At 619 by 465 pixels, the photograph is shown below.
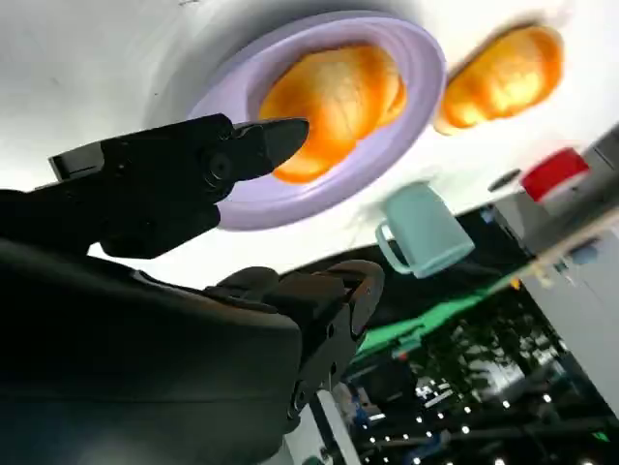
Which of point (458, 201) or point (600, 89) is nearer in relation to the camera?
point (600, 89)

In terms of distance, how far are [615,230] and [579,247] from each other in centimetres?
16.3

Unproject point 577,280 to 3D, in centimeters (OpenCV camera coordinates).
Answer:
(143.7, 23.8, 201.1)

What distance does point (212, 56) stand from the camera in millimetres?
195

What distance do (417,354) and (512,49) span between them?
13.463 feet

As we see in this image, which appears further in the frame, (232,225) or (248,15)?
(232,225)

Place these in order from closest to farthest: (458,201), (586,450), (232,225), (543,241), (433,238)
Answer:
(232,225) < (433,238) < (458,201) < (543,241) < (586,450)

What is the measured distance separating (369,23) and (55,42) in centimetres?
14.9

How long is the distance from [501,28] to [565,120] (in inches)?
11.78

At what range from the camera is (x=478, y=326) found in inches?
158.83

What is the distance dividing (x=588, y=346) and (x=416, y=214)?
2277 mm

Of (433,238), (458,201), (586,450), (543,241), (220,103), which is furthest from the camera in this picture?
(586,450)

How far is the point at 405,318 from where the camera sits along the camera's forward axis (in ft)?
3.01

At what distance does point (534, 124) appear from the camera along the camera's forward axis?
0.47m

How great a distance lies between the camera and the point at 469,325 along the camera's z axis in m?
4.05

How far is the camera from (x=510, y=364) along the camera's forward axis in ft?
13.00

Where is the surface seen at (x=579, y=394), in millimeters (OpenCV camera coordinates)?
(2966, 1745, 4119)

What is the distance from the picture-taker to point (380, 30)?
0.22 meters

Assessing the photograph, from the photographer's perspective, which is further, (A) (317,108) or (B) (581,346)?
(B) (581,346)

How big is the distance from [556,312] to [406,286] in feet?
5.77

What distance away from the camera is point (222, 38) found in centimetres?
18.8

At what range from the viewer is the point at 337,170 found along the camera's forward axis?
1.139 feet

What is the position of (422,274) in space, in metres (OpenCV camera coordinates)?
(0.141, 0.048, 0.475)
